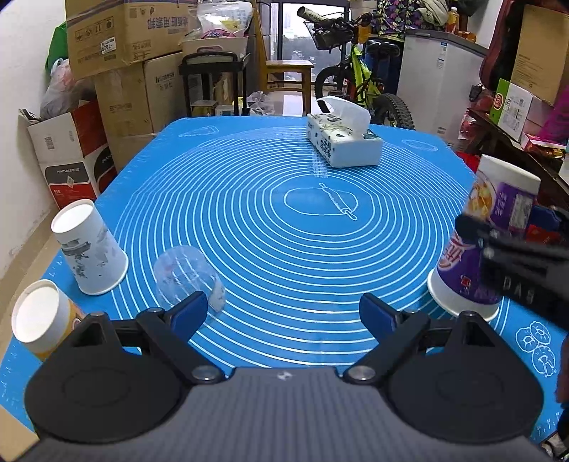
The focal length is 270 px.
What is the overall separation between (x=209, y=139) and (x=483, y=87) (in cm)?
133.2

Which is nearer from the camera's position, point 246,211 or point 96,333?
point 96,333

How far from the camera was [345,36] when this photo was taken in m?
1.113

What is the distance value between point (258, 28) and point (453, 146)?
1.417m

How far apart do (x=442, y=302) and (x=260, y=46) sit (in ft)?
6.165

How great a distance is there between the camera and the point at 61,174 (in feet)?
2.568

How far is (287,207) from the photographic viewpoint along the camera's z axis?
1.071ft

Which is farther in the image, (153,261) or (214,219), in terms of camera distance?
(214,219)

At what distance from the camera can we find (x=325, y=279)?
246 millimetres

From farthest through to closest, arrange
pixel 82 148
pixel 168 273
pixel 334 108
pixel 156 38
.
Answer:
pixel 82 148
pixel 156 38
pixel 334 108
pixel 168 273

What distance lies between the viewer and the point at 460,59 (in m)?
0.899

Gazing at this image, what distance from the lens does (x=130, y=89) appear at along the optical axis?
0.636 meters

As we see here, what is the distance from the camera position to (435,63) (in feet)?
3.398

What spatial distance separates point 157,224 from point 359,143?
309mm

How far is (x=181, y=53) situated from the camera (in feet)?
2.353

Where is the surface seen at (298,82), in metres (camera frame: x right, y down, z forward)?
(0.139, -1.588, 2.488)

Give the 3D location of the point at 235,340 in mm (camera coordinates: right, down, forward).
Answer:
(-40, 86, 198)

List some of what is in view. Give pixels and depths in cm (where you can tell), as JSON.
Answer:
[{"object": "tissue box", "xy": [341, 141], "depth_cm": 37.3}, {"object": "white printed cup", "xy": [89, 245], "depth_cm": 19.0}, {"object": "bicycle", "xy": [359, 82]}, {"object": "yellow-white cup", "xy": [38, 316]}, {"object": "clear plastic cup", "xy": [188, 277]}, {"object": "purple cup", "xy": [498, 213], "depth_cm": 14.1}]
